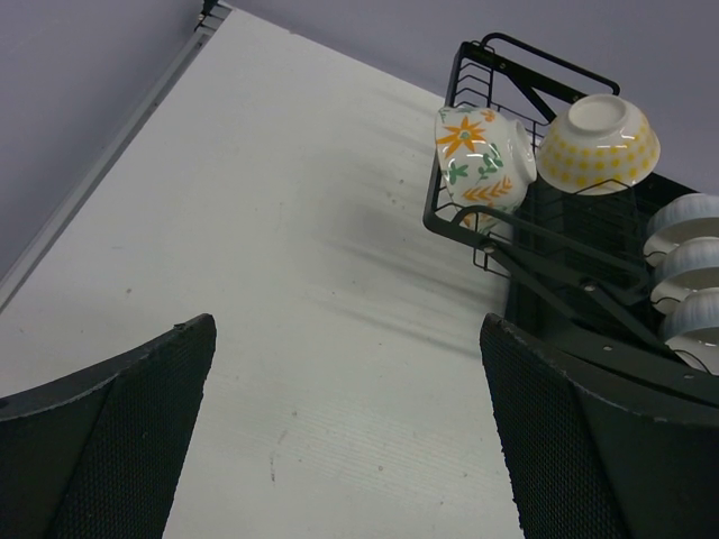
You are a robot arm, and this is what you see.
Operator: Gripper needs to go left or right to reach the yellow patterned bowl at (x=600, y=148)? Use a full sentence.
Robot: Relative to the end effector, the yellow patterned bowl falls on the right.
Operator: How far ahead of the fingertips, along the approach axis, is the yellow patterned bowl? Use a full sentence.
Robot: The fingertips would come level with the yellow patterned bowl after a forward move of 28.7 centimetres.
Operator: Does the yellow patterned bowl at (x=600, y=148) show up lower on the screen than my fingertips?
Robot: No.
